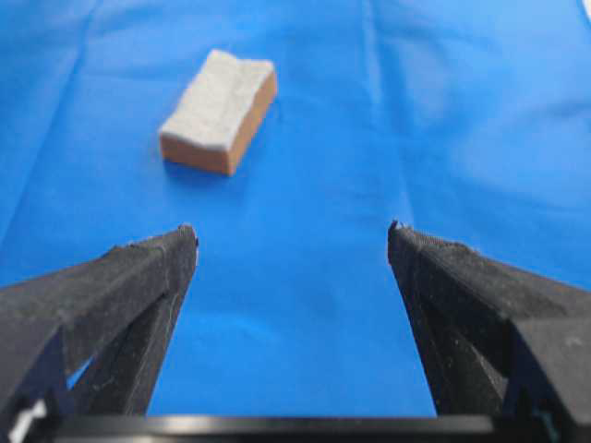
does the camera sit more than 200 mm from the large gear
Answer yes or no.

not visible

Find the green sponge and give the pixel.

not found

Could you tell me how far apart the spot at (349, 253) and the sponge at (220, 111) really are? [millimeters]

150

